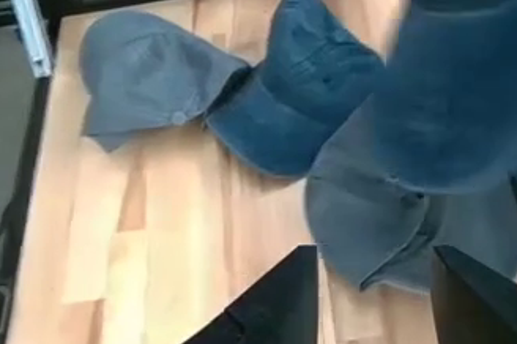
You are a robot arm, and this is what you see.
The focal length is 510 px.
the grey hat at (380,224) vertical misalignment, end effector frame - Down: 0.161 m.
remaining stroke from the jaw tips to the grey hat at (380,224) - 0.351 m.
